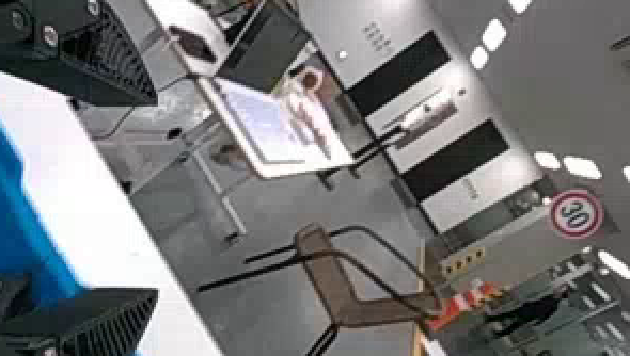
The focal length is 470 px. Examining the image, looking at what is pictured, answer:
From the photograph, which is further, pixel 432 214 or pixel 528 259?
pixel 432 214

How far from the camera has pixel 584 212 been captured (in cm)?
427.8

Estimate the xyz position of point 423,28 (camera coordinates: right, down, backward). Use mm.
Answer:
(2001, -2748, -8622)

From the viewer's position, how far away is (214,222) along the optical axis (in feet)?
7.331

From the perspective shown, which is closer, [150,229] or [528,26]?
[150,229]

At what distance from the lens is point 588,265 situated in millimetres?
9179

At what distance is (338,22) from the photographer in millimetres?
8718

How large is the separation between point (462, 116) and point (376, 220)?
4337 millimetres

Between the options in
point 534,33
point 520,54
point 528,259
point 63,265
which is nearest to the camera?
point 63,265

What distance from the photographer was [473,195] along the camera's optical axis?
958.6 centimetres

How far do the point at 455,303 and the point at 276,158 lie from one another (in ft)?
12.505

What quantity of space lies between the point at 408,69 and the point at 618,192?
4373 millimetres

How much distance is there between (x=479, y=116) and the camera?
361.23 inches

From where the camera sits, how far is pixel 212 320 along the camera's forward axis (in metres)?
1.768

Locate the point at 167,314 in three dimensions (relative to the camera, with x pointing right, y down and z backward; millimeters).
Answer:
(-138, 128, -428)

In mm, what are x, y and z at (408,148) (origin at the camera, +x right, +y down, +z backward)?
(1909, -603, -9484)

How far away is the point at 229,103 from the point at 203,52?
0.532ft

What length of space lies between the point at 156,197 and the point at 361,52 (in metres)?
7.460

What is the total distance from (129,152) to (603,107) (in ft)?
16.675

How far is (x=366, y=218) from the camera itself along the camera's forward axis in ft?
17.916

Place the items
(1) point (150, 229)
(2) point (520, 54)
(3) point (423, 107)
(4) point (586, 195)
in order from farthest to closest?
(3) point (423, 107) → (2) point (520, 54) → (4) point (586, 195) → (1) point (150, 229)

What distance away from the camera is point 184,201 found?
2.114m

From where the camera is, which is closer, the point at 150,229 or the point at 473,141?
the point at 150,229
